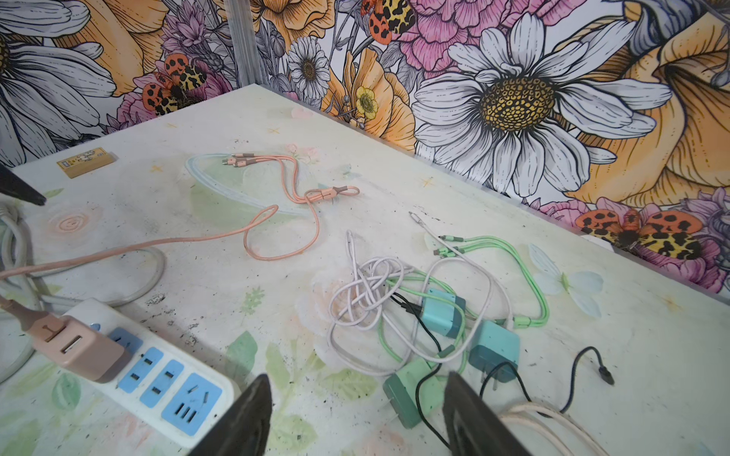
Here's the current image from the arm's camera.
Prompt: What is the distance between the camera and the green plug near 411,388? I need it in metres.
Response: about 0.234 m

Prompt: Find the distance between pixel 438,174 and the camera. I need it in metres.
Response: about 0.491 m

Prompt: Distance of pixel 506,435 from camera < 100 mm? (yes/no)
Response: yes

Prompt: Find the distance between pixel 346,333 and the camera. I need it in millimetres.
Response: about 288 mm

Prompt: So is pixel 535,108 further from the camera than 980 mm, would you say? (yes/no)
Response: no

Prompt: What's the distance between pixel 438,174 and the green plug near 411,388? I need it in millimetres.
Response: about 371 mm

